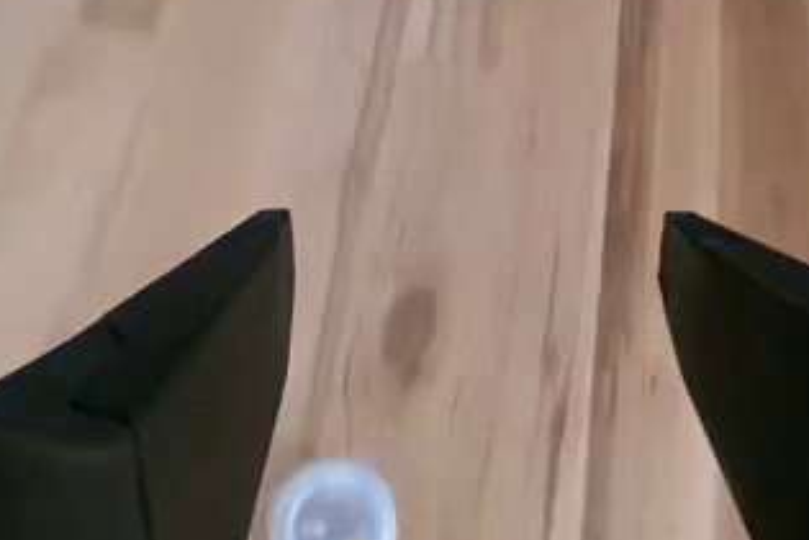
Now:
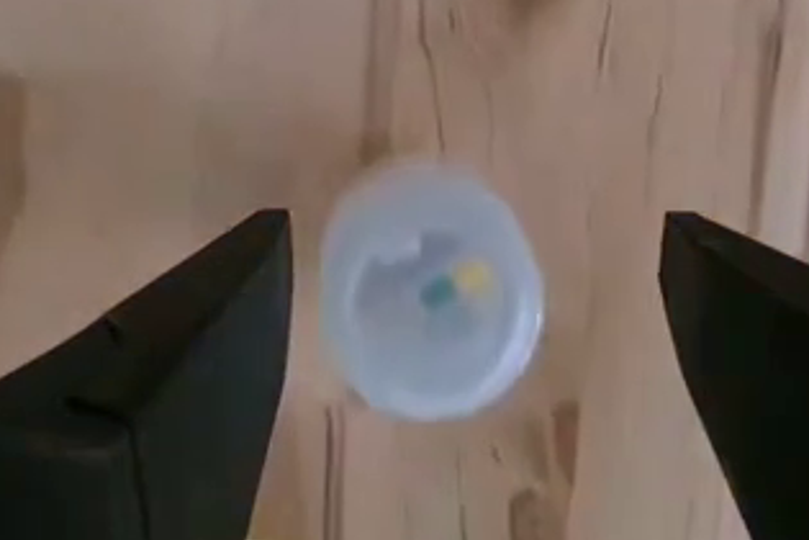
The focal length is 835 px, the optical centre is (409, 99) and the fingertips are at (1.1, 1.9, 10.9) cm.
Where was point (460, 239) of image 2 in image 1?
[354, 526]
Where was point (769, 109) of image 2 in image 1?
[556, 463]
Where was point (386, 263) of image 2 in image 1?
[306, 538]
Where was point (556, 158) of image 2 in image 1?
[420, 479]
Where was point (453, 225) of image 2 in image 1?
[354, 504]
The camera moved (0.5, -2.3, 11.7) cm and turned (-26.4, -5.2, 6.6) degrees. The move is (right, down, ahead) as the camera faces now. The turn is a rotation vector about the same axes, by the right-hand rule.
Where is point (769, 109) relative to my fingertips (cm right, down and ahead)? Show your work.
Match in image 1: (556, 463)
Lens distortion: small
Without the rotation = (556, 463) rotated by (26.4, 5.2, -6.6) degrees = (639, 39)
Shift in x = 639 - 769 = -130 px
Pixels from centre = 639 - 409 = 230 px
Depth = (focal length * move right - pixels from centre * move ahead) / shift = (835 * 0.5 - 230 * 11.7) / (-130) = (417.5 - 2691) / (-130) = -2273.5 / (-130) = 17.5 cm
Right of the camera = (x - centre x) * depth / focal length = (769 - 409) * 17.5 / 835 = 7.5 cm
Down from the camera = (y - centre y) * depth / focal length = (109 - 99) * 17.5 / 835 = 0.2 cm
From the fingertips = (right, down, depth) - fingertips = (7.5, 0.2, 17.5) - (1.1, 1.9, 10.9) = (6.4, -1.7, 6.6) cm
Would the fingertips close on that exact spot? no
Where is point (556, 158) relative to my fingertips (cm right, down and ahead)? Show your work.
Match in image 1: (420, 479)
Lens distortion: small
Without the rotation = (420, 479) rotated by (26.4, 5.2, -6.6) degrees = (512, 65)
Shift in y = 65 - 158 = -93 px
Pixels from centre = 65 - 99 = -34 px
Depth = (focal length * move down - pixels from centre * move ahead) / shift = (835 * (-2.3) - (-34) * 11.7) / (-93) = (-1920.5 - (-397.8)) / (-93) = -1522.7 / (-93) = 16.4 cm
Right of the camera = (x - centre x) * depth / focal length = (556 - 409) * 16.4 / 835 = 2.9 cm
Down from the camera = (y - centre y) * depth / focal length = (158 - 99) * 16.4 / 835 = 1.2 cm
From the fingertips = (right, down, depth) - fingertips = (2.9, 1.2, 16.4) - (1.1, 1.9, 10.9) = (1.8, -0.7, 5.5) cm
Would the fingertips close on that exact spot? no
